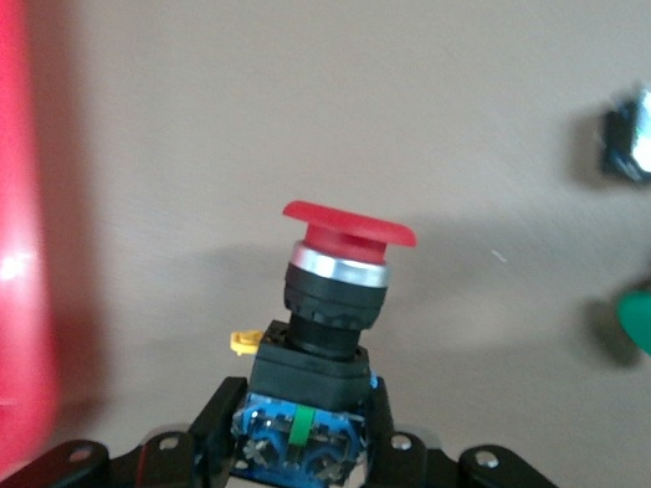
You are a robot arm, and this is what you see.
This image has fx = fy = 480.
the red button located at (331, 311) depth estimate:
0.124 m
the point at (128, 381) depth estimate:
0.212 m
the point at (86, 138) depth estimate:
0.213 m
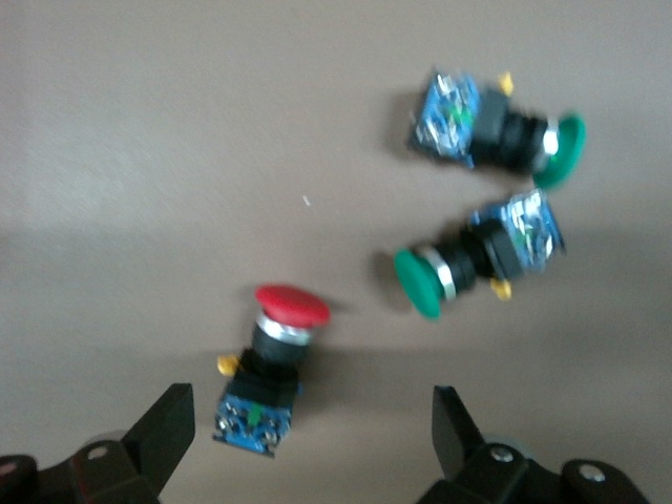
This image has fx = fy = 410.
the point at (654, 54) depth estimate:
0.218 m
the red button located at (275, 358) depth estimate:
0.192 m
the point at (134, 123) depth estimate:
0.204 m
